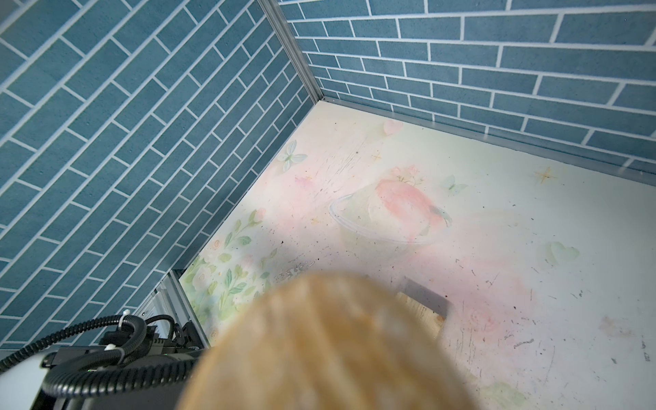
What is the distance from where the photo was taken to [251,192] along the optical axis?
739 mm

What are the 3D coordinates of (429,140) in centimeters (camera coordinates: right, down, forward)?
(23.3, -16.0, 55.0)

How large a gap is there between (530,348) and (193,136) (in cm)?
82.7

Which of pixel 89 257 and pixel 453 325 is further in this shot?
pixel 89 257

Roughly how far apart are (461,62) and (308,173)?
1.381ft

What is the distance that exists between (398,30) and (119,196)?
739mm

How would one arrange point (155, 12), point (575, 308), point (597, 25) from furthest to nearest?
point (155, 12) → point (575, 308) → point (597, 25)

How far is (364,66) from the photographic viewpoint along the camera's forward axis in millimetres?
592

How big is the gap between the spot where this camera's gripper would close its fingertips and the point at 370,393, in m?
0.029

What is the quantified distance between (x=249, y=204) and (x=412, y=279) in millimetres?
518

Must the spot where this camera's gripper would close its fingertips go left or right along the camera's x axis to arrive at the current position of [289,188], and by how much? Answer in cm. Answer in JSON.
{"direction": "left", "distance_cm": 12.2}

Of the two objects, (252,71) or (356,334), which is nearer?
(356,334)

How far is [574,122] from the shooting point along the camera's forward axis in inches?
15.26

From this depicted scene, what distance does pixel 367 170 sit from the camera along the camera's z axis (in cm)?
58.9

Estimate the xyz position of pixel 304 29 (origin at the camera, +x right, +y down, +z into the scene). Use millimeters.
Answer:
(-73, -466, 627)

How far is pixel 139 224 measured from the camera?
632 mm

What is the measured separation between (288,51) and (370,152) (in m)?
0.405

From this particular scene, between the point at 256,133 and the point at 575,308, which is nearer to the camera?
the point at 575,308

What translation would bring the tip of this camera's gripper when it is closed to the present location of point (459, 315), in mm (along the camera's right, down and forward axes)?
(211, 108, 287)

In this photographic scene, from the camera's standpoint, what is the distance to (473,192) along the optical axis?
0.457 metres

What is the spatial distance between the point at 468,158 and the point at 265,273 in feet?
1.738

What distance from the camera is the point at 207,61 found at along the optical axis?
0.590 metres

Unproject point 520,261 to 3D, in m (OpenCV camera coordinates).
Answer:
(0.312, 0.075, 0.380)

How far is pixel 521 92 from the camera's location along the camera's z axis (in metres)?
0.404

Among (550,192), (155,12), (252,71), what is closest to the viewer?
(550,192)

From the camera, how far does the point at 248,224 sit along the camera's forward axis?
681 mm

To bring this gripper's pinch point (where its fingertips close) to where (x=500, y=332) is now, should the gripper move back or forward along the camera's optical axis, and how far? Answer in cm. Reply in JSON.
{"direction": "forward", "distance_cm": 25.7}
